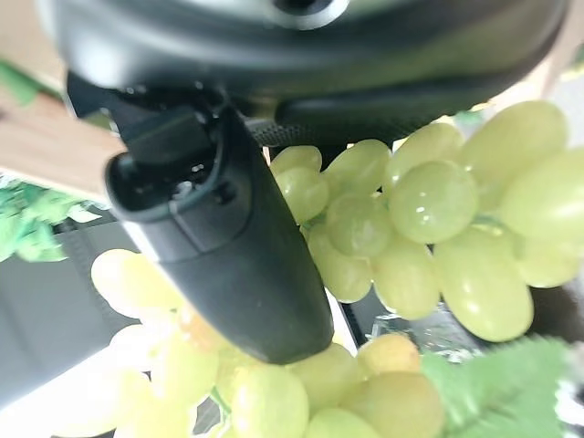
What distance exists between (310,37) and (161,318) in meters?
0.09

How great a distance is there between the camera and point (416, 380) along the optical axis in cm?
9.5

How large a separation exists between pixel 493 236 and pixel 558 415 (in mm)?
114

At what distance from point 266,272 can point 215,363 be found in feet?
0.14

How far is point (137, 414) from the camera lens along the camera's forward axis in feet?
0.27

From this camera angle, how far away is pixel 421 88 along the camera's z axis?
2.51 inches

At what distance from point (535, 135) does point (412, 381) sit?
8.6 centimetres

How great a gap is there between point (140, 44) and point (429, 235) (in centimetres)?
8.4

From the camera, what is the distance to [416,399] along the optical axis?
90 mm

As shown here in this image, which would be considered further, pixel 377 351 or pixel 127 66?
pixel 377 351

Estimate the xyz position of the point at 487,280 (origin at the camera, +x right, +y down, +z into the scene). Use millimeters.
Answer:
(60, 17, 84)

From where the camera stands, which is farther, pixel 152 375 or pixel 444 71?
pixel 152 375

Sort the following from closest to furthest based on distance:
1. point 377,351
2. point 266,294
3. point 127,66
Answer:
point 127,66, point 266,294, point 377,351

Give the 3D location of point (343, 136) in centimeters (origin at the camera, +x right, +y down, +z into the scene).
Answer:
(1.8, -3.2, 9.7)

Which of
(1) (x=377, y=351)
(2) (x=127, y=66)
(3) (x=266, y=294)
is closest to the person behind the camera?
(2) (x=127, y=66)

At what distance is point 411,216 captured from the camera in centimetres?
8.5

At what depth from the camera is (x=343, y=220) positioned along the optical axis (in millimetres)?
94

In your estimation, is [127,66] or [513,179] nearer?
[127,66]

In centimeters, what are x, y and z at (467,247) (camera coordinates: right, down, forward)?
(5.5, 0.7, 8.7)

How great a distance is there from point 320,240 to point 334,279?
15mm

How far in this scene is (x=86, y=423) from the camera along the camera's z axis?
0.254 feet

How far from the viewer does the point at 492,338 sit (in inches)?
3.40

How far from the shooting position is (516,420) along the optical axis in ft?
0.38
